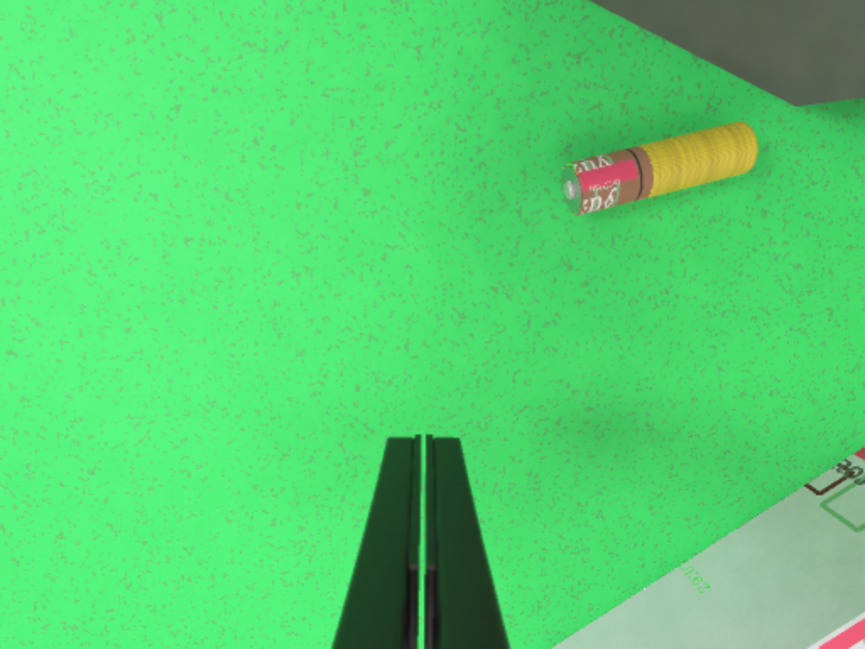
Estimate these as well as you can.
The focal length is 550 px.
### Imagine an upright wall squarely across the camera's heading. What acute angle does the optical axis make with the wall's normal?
approximately 72 degrees

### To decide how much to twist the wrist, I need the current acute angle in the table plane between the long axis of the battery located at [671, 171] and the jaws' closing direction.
approximately 14 degrees

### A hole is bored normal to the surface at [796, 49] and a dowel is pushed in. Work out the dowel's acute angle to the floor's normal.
approximately 90 degrees

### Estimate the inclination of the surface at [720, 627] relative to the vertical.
approximately 0 degrees

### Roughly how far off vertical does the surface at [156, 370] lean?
approximately 90 degrees

